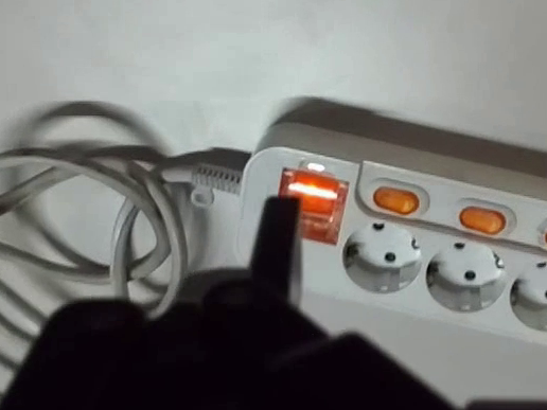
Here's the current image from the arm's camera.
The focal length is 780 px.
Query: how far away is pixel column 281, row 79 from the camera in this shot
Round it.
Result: Roughly 0.39 m
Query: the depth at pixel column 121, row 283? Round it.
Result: Roughly 0.45 m
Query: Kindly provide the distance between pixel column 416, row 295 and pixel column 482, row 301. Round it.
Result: Roughly 0.03 m
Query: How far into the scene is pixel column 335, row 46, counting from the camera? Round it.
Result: Roughly 0.38 m
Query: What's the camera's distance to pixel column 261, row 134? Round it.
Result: Roughly 0.41 m
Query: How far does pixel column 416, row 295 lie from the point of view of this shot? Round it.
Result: Roughly 0.39 m
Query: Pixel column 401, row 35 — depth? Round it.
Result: Roughly 0.37 m
